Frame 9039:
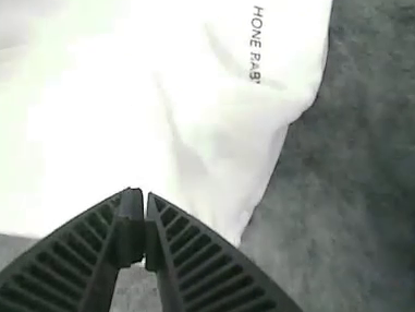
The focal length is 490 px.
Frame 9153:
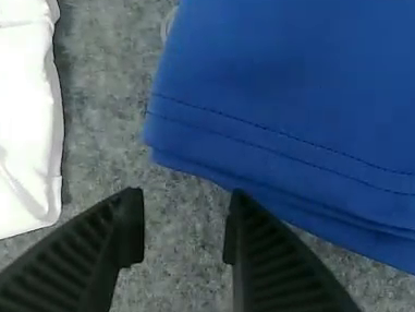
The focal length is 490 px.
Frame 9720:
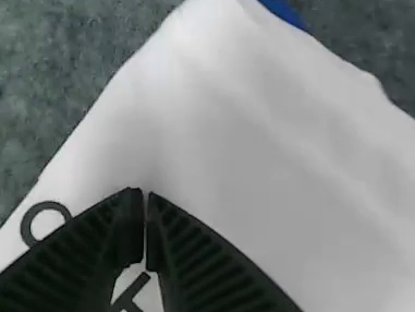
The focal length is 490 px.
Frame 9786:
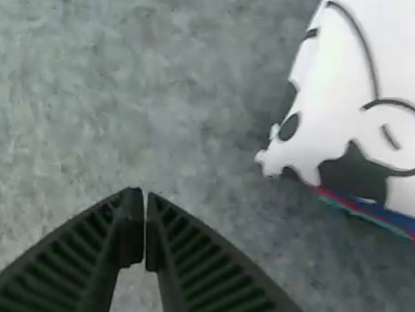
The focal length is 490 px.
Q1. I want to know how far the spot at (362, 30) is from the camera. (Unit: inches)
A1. 6.9

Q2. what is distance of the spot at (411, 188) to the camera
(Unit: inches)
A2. 6.3

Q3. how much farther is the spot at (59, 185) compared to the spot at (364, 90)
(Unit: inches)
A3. 2.5

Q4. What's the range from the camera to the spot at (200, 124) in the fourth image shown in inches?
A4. 9.3

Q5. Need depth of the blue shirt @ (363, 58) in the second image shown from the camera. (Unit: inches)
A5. 6.4

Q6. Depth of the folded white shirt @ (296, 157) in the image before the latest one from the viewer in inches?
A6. 6.4

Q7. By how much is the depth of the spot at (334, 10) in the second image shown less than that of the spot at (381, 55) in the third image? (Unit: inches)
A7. 1.6

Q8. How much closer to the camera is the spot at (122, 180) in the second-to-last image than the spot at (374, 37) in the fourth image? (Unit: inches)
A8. 1.2

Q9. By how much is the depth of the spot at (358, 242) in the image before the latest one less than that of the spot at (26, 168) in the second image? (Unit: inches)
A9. 1.6

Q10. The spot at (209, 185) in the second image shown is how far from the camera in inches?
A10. 8.6

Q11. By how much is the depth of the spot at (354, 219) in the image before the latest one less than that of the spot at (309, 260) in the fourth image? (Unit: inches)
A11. 2.2

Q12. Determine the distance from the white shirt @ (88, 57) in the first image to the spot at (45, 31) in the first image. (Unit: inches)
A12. 0.7

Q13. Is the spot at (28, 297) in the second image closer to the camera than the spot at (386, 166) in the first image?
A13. yes

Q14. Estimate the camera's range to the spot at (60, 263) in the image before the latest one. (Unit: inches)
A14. 3.9

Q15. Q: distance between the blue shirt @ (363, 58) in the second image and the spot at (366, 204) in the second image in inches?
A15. 1.8

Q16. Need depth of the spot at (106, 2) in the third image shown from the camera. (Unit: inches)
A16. 6.8

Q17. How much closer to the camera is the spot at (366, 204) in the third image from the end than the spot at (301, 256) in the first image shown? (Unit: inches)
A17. 1.3

